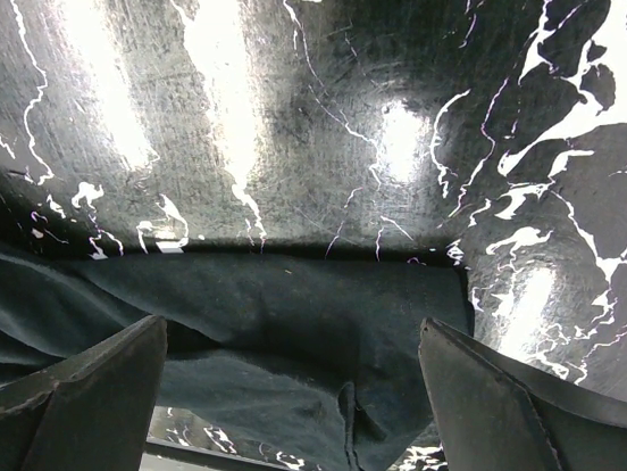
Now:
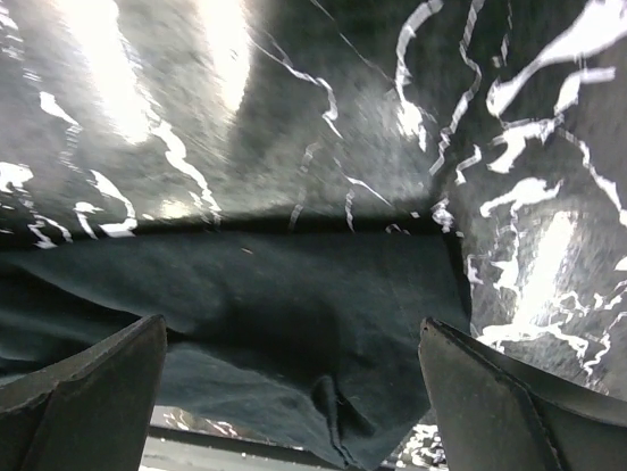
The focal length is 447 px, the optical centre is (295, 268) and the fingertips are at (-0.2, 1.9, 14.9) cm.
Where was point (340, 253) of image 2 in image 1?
[369, 276]
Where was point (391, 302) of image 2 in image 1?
[408, 322]
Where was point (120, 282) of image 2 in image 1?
[169, 293]
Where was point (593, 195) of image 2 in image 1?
[576, 242]
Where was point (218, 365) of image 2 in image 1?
[249, 372]
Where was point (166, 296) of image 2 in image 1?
[209, 307]
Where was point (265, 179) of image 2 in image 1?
[312, 212]
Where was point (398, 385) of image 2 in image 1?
[408, 395]
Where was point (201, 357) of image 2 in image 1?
[235, 364]
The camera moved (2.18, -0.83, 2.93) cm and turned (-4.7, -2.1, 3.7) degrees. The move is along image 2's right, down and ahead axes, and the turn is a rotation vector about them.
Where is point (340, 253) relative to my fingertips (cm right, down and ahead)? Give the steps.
Same point in image 1: (369, 276)
Lens distortion: small
With the camera's turn undone = (369, 276) rotated by (4.7, 2.1, -3.7) degrees = (385, 234)
Parallax in x = 385 - 340 = 45 px
Pixels from centre = 385 - 295 = 90 px
Depth = (focal length · move right - pixels from centre · move ahead) / parallax = (447 · 2.18 - 90 · 2.93) / 45 = (974.46 - 263.7) / 45 = 710.76 / 45 = 15.8 cm
Right of the camera = (x - centre x) · depth / focal length = (340 - 295) · 15.8 / 447 = 1.6 cm
Down from the camera = (y - centre y) · depth / focal length = (253 - 268) · 15.8 / 447 = -0.5 cm
From the fingertips = (right, down, depth) - fingertips = (1.6, -0.5, 15.8) - (-0.2, 1.9, 14.9) = (1.8, -2.4, 0.9) cm
Between the fingers? no
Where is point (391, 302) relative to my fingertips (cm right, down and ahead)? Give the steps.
Same point in image 1: (408, 322)
Lens distortion: small
With the camera's turn undone = (408, 322) rotated by (4.7, 2.1, -3.7) degrees = (427, 278)
Parallax in x = 427 - 391 = 36 px
Pixels from centre = 427 - 295 = 132 px
Depth = (focal length · move right - pixels from centre · move ahead) / parallax = (447 · 2.18 - 132 · 2.93) / 36 = (974.46 - 386.76) / 36 = 587.7 / 36 = 16.3 cm
Right of the camera = (x - centre x) · depth / focal length = (391 - 295) · 16.3 / 447 = 3.5 cm
Down from the camera = (y - centre y) · depth / focal length = (302 - 268) · 16.3 / 447 = 1.2 cm
From the fingertips = (right, down, depth) - fingertips = (3.5, 1.2, 16.3) - (-0.2, 1.9, 14.9) = (3.7, -0.7, 1.4) cm
Between the fingers? maybe
